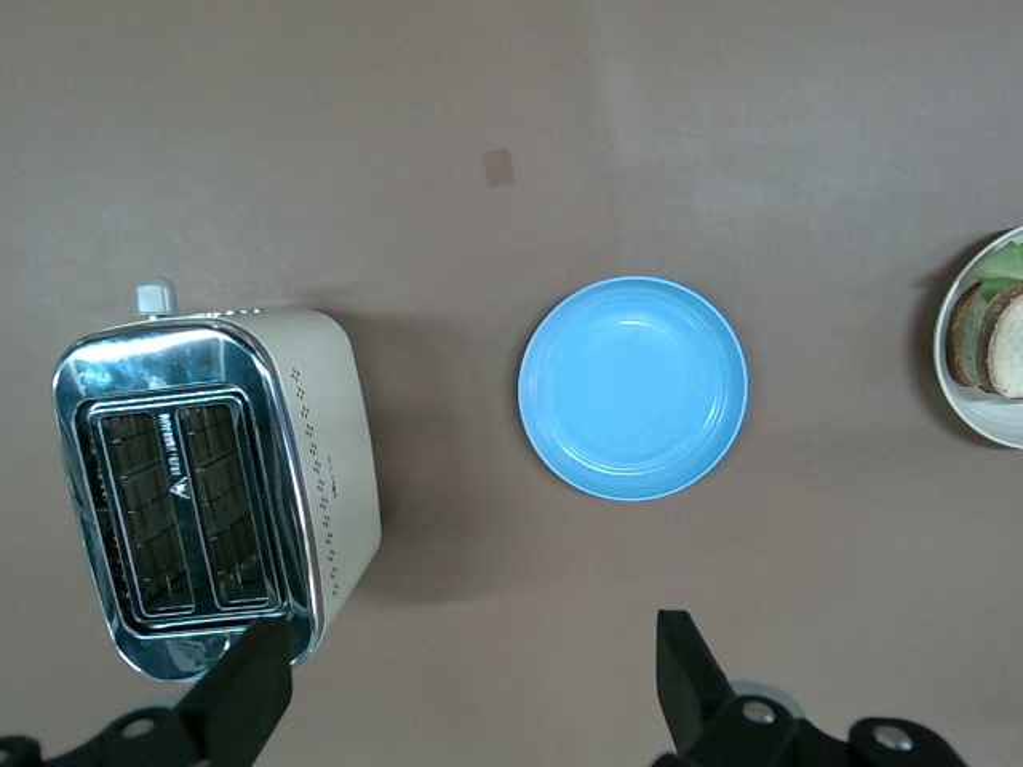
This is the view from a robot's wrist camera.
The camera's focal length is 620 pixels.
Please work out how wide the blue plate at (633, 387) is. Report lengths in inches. 7.9 in.
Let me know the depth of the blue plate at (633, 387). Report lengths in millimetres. 554 mm.
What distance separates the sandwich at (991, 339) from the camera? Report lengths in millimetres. 501 mm.
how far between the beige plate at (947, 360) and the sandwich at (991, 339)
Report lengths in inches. 1.8 in.
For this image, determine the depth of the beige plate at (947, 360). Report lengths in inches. 21.3 in.
